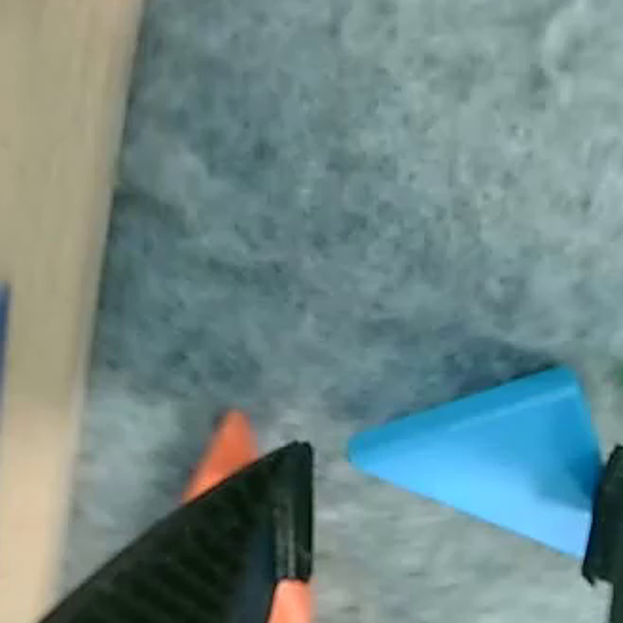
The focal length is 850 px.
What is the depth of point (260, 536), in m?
0.105
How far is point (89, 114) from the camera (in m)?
0.113
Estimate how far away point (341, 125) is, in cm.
11.7
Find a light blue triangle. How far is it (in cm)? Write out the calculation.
Position in the image: (500, 453)
Endpoints: (461, 510), (513, 380)
Apparent size = sqrt((513 - 461)**2 + (510 - 380)**2) = 140 px
Actual size ~ 2.0 cm
Distance = focal length * actual size / apparent size = 850 * 2.0 / 140 = 12.1 cm
